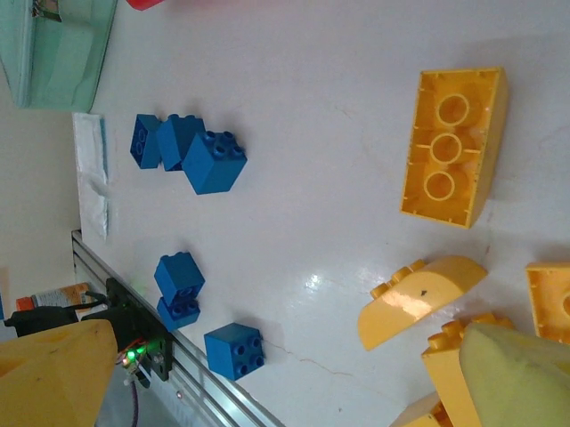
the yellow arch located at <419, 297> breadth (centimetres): 2.3
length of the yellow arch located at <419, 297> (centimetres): 6.3
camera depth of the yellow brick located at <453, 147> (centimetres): 15.1
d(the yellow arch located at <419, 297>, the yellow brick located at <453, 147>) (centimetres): 6.8
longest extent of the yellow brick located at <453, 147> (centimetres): 6.3
